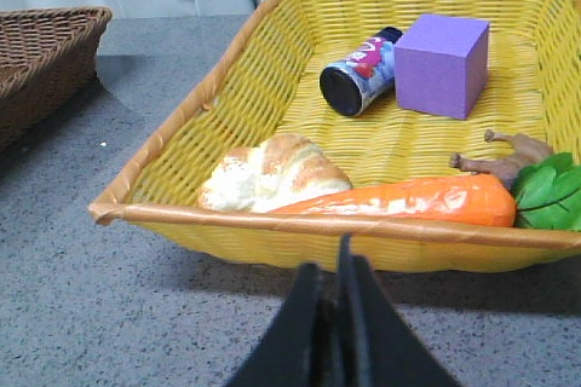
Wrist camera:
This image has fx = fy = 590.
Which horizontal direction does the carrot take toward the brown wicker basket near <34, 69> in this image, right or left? Left
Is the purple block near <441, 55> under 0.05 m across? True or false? False
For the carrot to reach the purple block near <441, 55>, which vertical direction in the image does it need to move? Up
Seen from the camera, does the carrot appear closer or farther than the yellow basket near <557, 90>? Closer
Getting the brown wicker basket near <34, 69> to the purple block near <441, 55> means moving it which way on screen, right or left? Right
